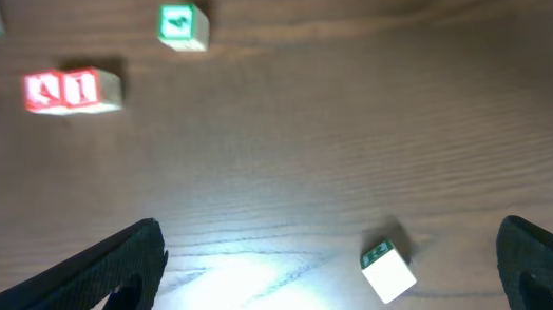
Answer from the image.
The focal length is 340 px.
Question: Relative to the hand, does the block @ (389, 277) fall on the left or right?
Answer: right

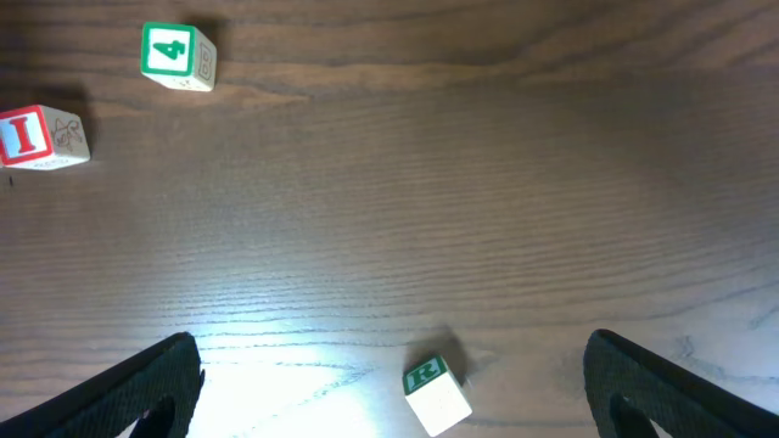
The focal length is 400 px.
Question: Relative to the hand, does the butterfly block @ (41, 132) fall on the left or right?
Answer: left

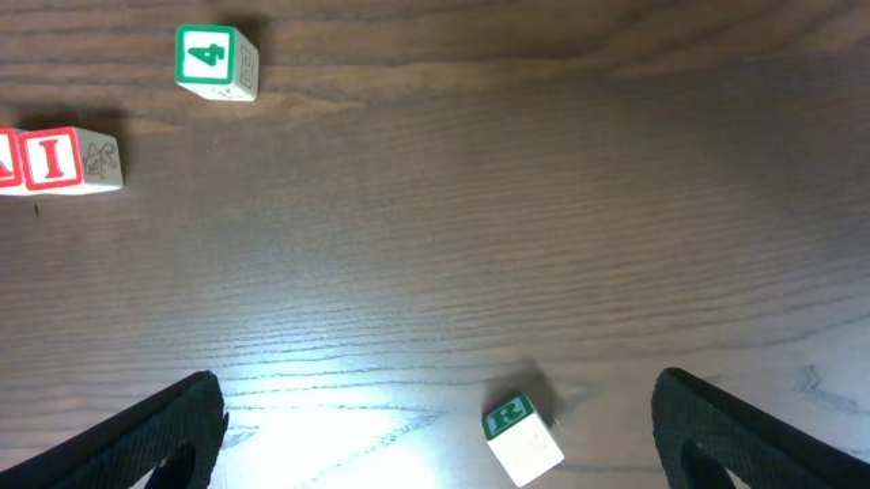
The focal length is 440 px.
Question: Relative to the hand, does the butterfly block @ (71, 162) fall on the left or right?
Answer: left

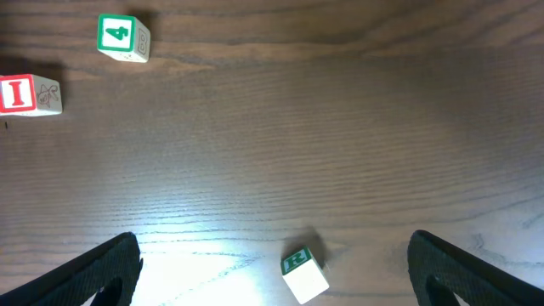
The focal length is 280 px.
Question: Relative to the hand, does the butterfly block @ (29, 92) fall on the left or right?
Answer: left

